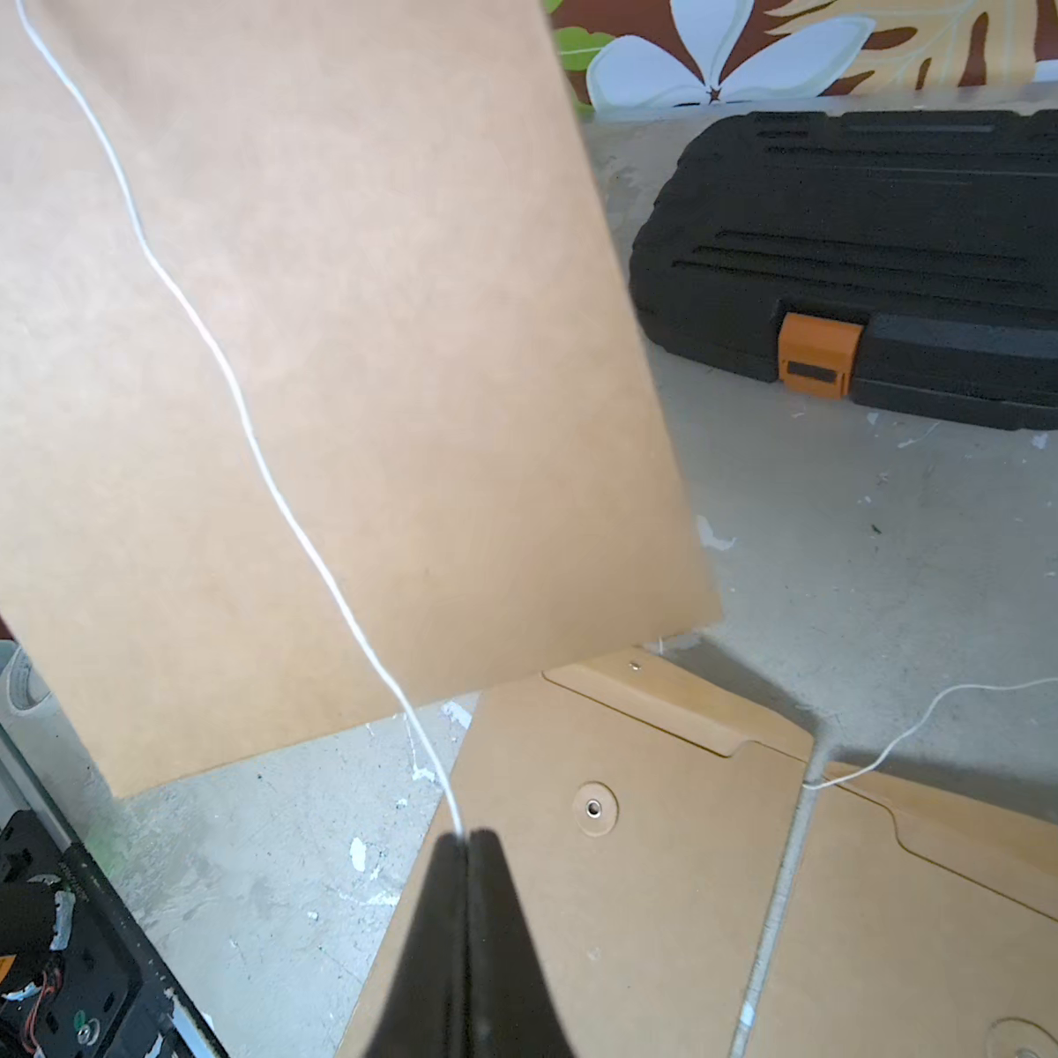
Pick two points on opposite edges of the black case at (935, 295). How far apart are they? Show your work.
Physical size: about 15.6 cm
Endpoints: (935, 112), (935, 417)
Size in the image = 417 - 112 = 305 px
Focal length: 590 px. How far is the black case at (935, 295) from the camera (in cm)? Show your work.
Depth = focal length * physical size / size in the image = 590 * 15.6 / 305 = 30.2 cm
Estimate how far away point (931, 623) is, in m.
0.290
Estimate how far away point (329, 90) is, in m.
0.106
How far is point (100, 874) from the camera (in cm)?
44.4
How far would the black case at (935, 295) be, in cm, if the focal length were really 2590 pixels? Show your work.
Depth = focal length * physical size / size in the image = 2590 * 15.6 / 305 = 132.5 cm
